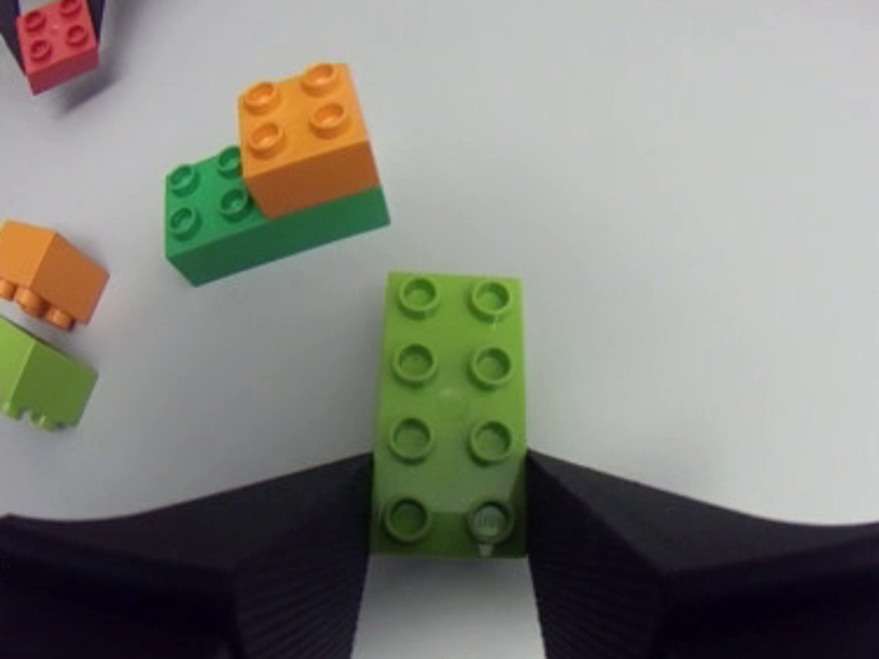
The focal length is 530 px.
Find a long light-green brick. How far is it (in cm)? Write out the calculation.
Location: (452, 407)
Edge pixels: (376, 411), (525, 418)
Apparent size = √((525 − 376)² + (418 − 411)²) = 149 px
Actual size ≈ 3.2 cm
Distance = focal length × actual size ÷ apparent size = 530 × 3.2 ÷ 149 = 11.4 cm
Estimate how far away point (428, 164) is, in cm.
15.8
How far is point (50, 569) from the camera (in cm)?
3.4
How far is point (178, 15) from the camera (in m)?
0.203
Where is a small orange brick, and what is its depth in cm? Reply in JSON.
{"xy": [45, 274], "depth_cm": 12.1}
